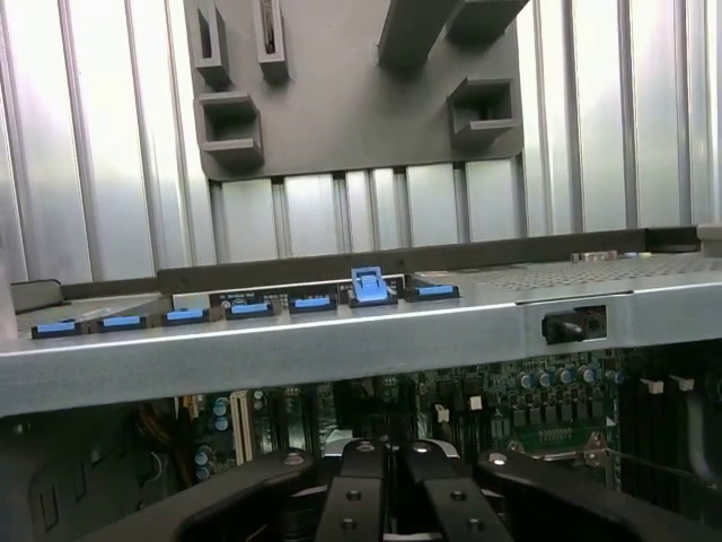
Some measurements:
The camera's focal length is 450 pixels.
Along the viewing direction, how far away is the surface at (42,314)?
221mm
The surface at (220,384) vs the surface at (622,456): is the first one nearer the camera? True or false?
true
Say the depth of the surface at (73,300).
280mm
